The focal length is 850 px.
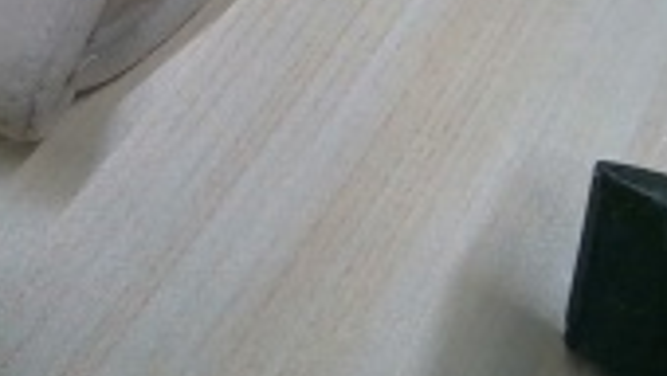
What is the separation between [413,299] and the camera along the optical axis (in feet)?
0.36

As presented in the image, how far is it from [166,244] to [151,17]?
0.03 metres

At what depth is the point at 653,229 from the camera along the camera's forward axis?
8.6 centimetres

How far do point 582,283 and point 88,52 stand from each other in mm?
68

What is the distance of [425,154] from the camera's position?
4.73 inches

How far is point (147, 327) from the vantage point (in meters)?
0.10

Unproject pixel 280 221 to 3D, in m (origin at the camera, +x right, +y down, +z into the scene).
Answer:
(-0.007, 0.004, 0.112)

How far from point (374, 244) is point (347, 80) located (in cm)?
2.5

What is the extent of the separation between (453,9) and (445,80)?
0.51 inches

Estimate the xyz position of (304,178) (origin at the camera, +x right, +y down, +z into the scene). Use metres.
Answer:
(-0.004, -0.001, 0.115)

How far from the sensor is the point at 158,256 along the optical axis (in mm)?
107

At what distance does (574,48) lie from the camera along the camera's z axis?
13.2cm

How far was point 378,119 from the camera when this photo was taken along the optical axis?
0.12 metres

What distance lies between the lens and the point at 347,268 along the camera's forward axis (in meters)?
0.11

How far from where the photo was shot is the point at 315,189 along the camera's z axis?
0.377ft

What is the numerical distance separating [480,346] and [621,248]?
0.03m

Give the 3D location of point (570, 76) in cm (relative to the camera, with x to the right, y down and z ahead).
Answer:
(3.3, -1.6, 13.0)
